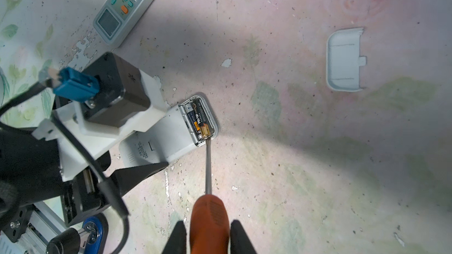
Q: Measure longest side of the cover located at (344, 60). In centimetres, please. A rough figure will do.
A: 6 cm
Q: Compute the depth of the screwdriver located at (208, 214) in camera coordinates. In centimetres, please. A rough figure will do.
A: 9 cm
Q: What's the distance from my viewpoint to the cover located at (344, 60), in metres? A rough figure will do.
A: 0.18 m
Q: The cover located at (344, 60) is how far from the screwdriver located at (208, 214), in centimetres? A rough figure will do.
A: 19 cm
